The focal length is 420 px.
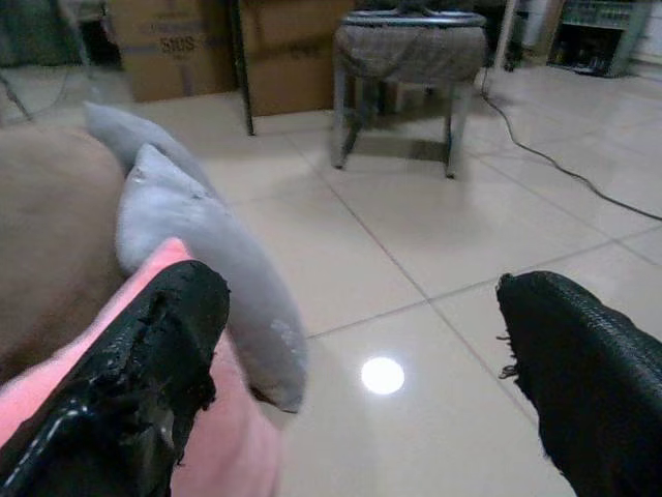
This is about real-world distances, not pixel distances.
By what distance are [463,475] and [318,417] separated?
0.751ft

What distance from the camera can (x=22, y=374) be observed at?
366 millimetres

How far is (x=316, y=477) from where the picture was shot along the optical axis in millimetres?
600

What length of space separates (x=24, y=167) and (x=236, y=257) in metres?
0.271

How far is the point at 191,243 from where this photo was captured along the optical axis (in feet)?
1.616

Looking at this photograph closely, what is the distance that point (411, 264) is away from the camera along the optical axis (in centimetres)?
98.4

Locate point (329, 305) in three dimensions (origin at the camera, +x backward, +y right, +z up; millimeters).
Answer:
(-882, -1, -125)

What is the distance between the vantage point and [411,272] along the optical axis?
0.961 meters

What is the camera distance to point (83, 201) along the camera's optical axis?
1.633ft

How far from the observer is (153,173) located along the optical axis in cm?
56.0

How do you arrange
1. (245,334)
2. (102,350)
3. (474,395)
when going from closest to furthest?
(102,350) < (245,334) < (474,395)

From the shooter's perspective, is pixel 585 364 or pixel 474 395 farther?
pixel 474 395

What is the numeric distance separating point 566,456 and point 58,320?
0.448 meters

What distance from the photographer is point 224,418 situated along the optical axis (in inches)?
17.58

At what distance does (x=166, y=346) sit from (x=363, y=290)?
2.811ft

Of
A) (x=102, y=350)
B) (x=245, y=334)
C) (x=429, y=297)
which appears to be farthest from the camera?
(x=429, y=297)

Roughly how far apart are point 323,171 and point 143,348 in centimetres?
134.1

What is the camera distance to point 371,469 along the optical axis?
612mm

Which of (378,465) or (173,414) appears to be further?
(378,465)

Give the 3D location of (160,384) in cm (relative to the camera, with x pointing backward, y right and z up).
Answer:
(-6.7, -2.7, -2.2)

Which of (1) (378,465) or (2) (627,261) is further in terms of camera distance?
(2) (627,261)

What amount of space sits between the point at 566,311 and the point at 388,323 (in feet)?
2.571

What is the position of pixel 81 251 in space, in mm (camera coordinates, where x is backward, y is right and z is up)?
(-453, -267, -5)
